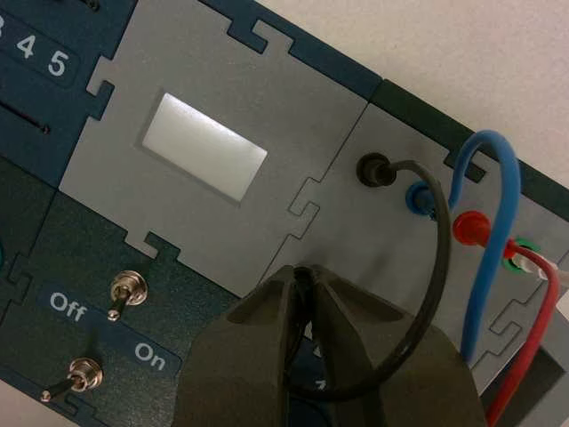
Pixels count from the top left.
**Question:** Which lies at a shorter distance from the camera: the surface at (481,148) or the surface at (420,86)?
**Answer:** the surface at (481,148)

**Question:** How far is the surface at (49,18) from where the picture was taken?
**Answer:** 15.1 cm

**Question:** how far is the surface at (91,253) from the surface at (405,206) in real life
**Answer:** 14.0 cm

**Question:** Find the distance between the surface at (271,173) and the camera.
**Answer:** 15.6 cm

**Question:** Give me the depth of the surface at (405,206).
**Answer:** 15.3 cm

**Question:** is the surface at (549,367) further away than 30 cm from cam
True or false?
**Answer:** false

